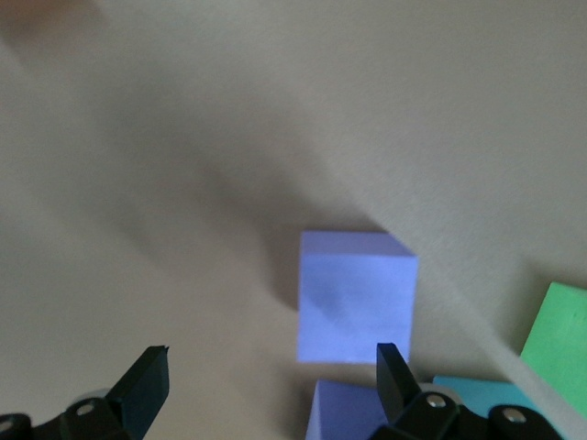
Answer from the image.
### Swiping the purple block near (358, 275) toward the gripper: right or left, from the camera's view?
Left.

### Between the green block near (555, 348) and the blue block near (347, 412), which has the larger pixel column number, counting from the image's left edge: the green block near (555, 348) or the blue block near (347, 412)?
The green block.

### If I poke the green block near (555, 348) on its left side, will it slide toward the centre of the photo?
No.

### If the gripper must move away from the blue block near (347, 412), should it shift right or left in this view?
Left.

